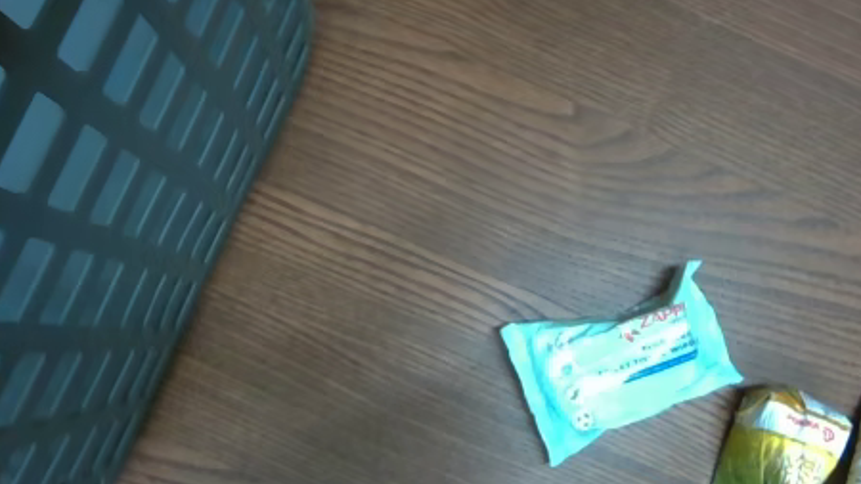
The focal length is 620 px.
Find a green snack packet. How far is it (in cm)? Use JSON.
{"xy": [789, 435], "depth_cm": 34.4}
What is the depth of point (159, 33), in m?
0.196
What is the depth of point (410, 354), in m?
0.370
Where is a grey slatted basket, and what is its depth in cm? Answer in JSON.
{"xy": [96, 90], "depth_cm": 17.7}
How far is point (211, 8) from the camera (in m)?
0.219
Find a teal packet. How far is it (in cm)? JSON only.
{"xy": [607, 372], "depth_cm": 34.9}
